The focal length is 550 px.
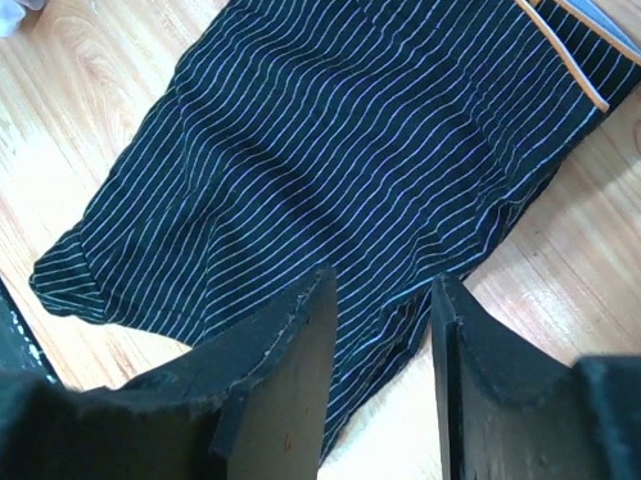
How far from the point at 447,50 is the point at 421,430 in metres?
0.160

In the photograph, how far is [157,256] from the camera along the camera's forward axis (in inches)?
11.27

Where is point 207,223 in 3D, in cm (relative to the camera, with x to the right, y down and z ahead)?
(-5.2, -0.8, 26.9)

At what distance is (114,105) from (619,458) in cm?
32.8

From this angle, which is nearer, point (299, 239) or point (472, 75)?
point (472, 75)

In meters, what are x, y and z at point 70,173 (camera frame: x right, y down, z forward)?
(-0.147, -0.040, 0.350)

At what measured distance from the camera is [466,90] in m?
0.189

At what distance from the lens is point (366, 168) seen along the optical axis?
0.218 m

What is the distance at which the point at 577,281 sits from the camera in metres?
0.193

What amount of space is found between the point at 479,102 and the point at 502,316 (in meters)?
0.085

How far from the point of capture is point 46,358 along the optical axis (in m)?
0.401

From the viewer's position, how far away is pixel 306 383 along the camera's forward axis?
0.363 ft

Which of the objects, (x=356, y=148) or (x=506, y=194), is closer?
(x=506, y=194)

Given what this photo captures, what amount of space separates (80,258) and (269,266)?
0.104 meters

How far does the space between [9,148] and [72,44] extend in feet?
0.306

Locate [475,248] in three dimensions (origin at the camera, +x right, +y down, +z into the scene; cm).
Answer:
(5.4, 0.3, 18.5)

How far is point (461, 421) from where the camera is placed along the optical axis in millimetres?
74

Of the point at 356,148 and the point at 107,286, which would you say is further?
the point at 107,286

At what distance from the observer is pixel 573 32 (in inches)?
6.60

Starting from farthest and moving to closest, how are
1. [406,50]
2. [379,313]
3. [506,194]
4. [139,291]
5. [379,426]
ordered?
[139,291] > [379,426] > [379,313] > [406,50] > [506,194]

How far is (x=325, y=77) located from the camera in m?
0.217

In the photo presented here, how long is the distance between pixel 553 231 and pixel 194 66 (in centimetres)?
17.4

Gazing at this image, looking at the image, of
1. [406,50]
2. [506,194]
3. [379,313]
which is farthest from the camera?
[379,313]
